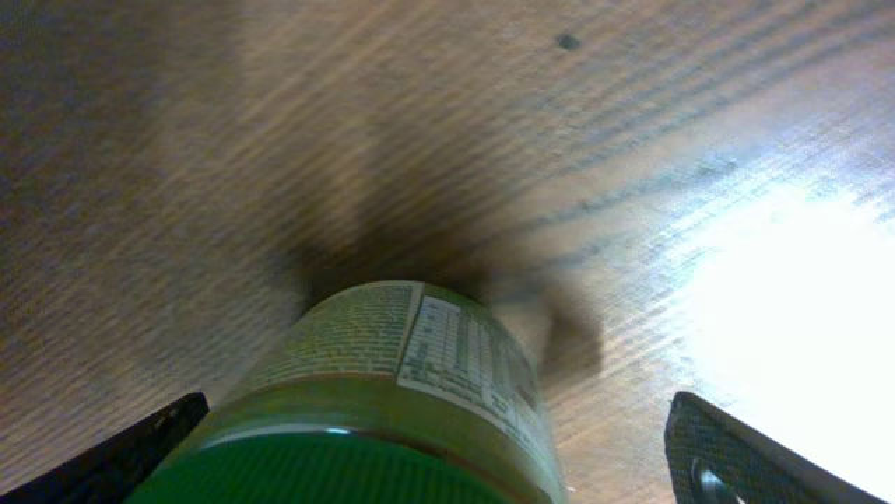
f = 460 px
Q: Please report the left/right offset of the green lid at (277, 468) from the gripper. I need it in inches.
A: 0.8 inches to the left
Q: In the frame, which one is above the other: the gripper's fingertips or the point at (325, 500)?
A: the gripper's fingertips
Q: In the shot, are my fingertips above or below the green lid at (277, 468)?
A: above
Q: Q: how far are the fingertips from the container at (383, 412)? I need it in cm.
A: 3.4 centimetres
